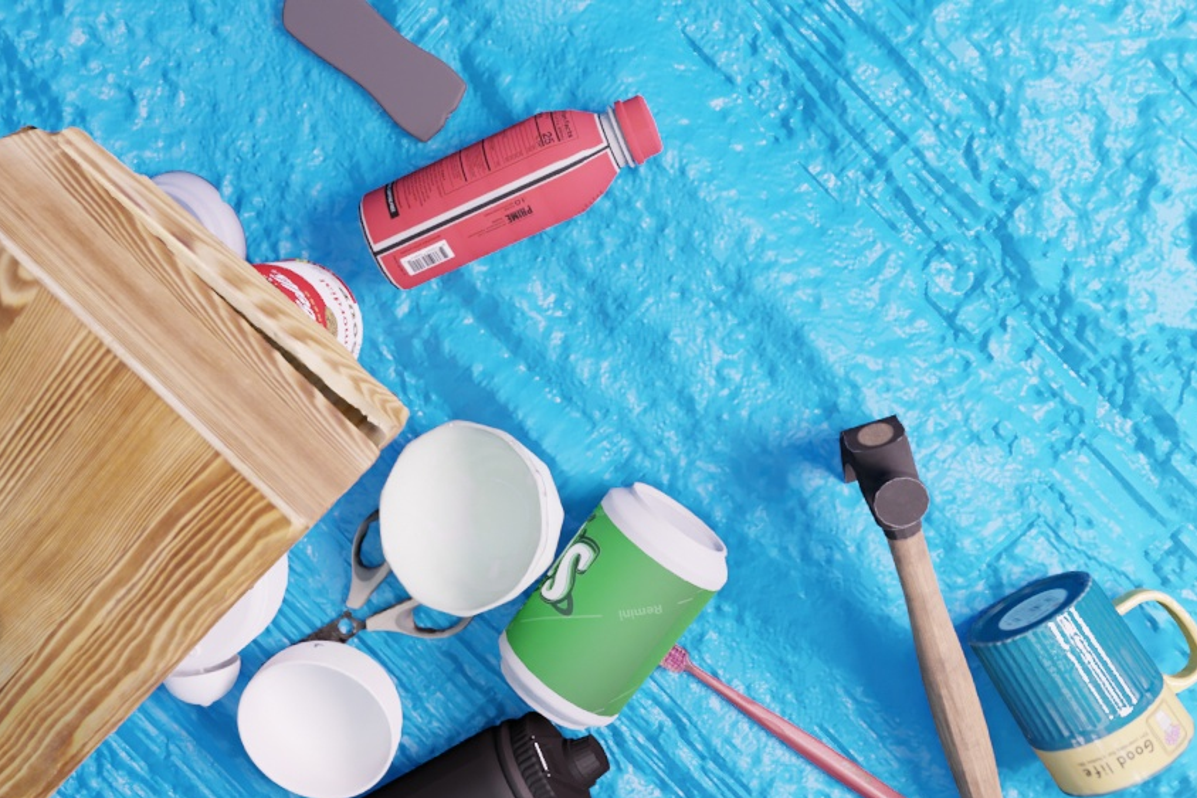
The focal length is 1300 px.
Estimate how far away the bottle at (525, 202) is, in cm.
76.1
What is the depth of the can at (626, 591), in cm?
79.1
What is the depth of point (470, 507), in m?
0.77
